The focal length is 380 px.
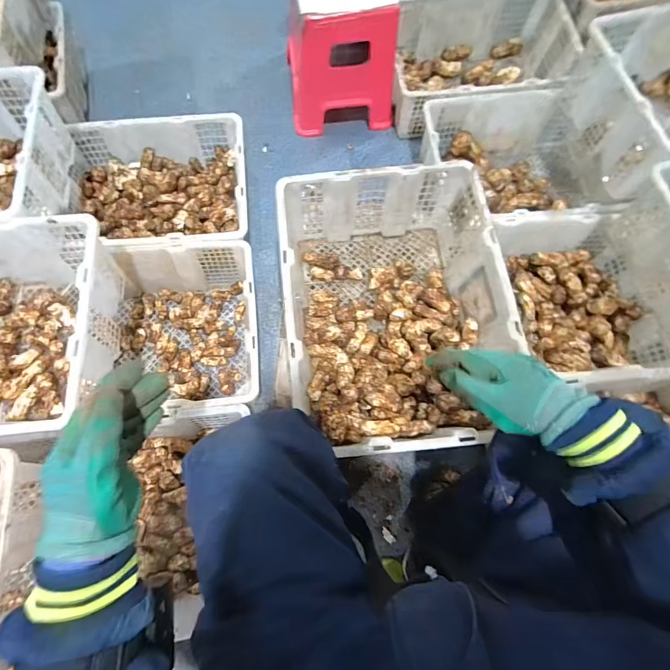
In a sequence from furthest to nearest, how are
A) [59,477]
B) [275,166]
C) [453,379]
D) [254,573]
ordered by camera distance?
[275,166] → [453,379] → [254,573] → [59,477]

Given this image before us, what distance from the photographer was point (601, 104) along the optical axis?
842 millimetres

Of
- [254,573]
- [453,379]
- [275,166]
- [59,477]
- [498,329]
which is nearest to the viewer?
[59,477]

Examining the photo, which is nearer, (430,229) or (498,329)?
(498,329)

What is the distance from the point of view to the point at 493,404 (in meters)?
0.368

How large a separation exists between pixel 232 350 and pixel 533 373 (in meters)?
0.657

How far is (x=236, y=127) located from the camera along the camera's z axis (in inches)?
34.43

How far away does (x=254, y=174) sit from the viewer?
102.8 centimetres

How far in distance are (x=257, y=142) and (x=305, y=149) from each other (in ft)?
0.450

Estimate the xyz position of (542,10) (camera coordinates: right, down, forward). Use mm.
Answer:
(558, -883, 1094)

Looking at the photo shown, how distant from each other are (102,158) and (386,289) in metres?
0.796

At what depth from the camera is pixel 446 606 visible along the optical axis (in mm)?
226

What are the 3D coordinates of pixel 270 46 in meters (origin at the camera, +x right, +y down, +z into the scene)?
(-0.209, -0.908, 1.200)

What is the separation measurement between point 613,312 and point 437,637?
3.013ft

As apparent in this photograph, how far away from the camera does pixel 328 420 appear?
572mm

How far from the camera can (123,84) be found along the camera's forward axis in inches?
43.56

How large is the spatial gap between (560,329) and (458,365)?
0.563 m

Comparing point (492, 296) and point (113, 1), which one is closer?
point (492, 296)

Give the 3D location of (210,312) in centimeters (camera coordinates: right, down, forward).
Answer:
(-29.9, -5.3, 88.3)

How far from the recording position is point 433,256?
803mm

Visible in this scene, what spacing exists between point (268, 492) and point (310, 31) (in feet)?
3.196

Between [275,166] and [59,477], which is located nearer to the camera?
[59,477]

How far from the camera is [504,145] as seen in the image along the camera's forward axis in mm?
1063
